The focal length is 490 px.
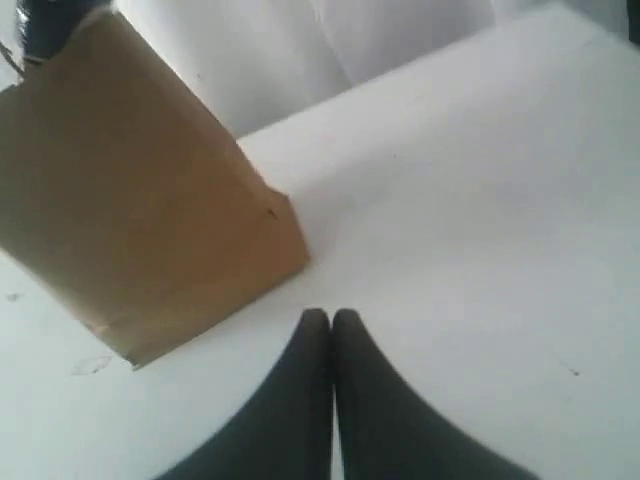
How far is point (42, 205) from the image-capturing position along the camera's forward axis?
35.7 cm

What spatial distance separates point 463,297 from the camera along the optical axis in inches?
15.20

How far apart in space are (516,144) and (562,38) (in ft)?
0.76

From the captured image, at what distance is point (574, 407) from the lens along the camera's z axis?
29.5 centimetres

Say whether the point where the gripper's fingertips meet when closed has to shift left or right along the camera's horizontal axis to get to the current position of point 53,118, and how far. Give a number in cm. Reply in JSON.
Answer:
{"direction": "left", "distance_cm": 17.5}

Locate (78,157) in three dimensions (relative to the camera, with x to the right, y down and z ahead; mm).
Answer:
(-168, -43, 348)

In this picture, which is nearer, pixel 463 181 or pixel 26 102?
pixel 26 102

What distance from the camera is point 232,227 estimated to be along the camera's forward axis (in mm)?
421

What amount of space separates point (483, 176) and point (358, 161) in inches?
6.44

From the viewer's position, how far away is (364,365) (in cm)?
9.2

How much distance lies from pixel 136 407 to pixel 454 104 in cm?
48.5

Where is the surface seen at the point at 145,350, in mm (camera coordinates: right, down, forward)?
(-162, 123, 464)

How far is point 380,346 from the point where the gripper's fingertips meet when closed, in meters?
0.27

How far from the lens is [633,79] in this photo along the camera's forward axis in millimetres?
513

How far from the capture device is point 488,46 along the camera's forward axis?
70.0 centimetres

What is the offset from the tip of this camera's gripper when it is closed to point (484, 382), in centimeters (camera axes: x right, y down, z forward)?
(11.0, 7.6, 20.8)

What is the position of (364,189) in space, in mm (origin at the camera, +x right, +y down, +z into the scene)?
(51, -33, 551)

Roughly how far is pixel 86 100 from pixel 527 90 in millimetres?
471

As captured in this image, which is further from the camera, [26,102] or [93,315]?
[93,315]

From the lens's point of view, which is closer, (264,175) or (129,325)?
(129,325)

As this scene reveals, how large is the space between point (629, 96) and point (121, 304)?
52.1cm

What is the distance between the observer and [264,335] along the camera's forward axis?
440mm

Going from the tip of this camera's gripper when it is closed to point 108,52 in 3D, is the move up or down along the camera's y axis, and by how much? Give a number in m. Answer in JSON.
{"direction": "up", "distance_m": 0.140}

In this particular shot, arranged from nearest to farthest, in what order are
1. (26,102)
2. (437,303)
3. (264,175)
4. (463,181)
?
1. (26,102)
2. (437,303)
3. (463,181)
4. (264,175)

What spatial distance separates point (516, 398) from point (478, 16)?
625 mm

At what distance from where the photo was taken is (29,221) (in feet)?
1.18

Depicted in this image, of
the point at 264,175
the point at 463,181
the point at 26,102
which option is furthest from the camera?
the point at 264,175
